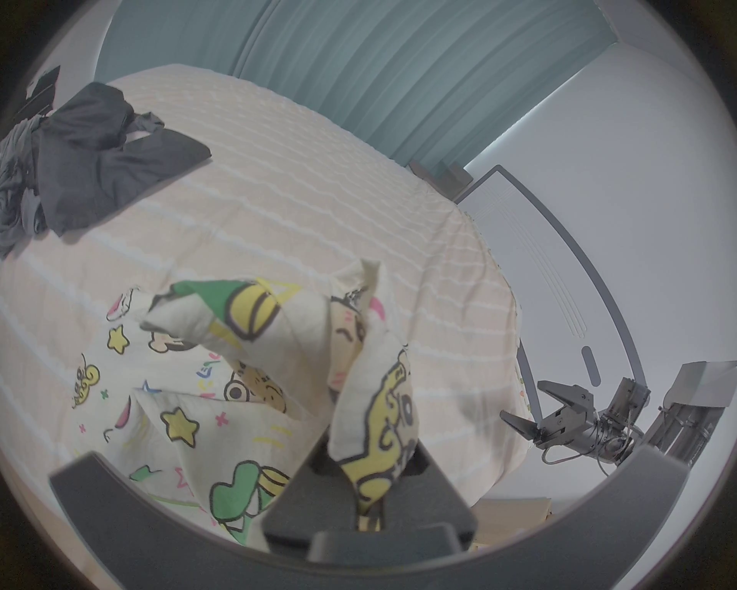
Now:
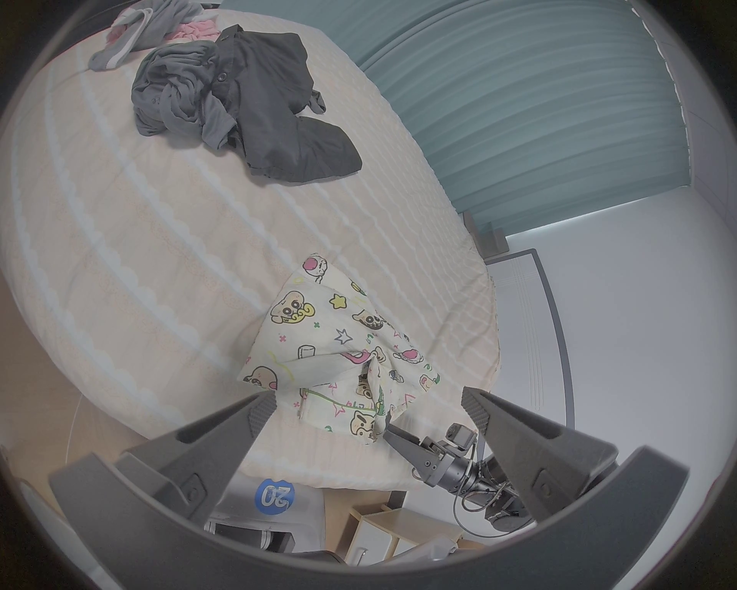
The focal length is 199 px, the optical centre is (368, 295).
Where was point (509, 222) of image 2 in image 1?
[460, 152]
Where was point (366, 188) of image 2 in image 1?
[228, 171]
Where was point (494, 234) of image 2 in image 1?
[451, 171]
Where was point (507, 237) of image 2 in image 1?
[465, 168]
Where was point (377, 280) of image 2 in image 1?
[259, 277]
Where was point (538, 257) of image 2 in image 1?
[506, 171]
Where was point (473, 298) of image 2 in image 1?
[452, 242]
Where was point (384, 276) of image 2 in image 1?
[274, 265]
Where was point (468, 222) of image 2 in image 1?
[418, 170]
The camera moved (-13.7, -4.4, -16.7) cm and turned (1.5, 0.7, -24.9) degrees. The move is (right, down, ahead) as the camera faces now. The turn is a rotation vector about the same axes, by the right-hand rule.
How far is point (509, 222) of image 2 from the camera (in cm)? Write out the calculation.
In image 1: (460, 152)
Lens distortion: too large to triangulate
Depth ≈ 145.4 cm
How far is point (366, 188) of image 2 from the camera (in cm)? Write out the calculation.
In image 1: (228, 171)
Lens distortion: too large to triangulate
Depth ≈ 45.0 cm
